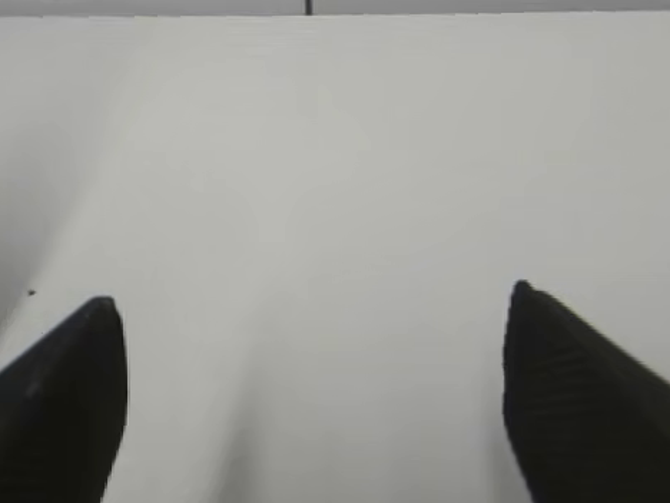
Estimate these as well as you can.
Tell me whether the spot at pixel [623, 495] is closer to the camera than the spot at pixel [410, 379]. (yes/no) yes
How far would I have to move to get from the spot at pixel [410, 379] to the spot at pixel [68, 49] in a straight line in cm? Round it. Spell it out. thirty centimetres
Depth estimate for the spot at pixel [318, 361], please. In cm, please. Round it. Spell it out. twenty-three centimetres
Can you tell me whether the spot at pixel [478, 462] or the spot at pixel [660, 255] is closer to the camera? the spot at pixel [478, 462]
